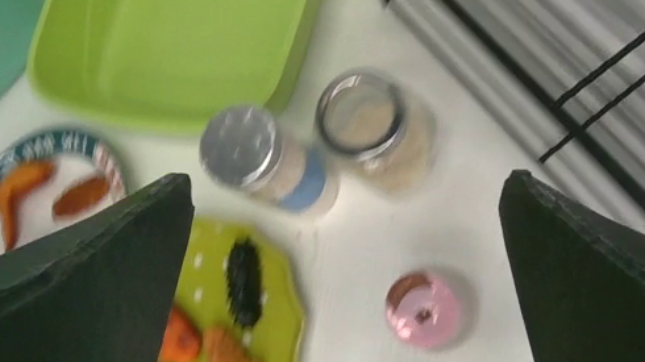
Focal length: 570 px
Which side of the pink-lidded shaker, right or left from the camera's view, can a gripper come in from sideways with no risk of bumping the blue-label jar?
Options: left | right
right
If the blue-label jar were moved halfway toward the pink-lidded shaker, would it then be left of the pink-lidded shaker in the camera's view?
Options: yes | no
yes
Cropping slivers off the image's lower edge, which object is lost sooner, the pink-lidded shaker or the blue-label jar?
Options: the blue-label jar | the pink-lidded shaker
the pink-lidded shaker
